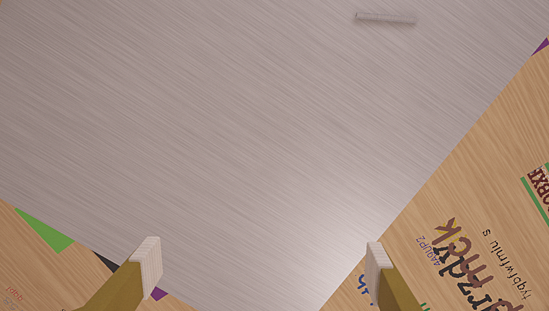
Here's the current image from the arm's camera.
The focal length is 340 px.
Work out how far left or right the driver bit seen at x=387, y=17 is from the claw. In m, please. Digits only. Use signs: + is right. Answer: 0.071
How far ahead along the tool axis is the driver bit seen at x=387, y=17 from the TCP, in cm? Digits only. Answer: 8.5
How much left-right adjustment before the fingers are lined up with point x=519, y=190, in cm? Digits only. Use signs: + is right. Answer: 17.2
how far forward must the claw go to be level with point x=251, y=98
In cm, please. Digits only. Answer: 8.9
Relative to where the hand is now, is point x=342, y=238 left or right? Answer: right
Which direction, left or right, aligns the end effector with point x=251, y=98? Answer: left
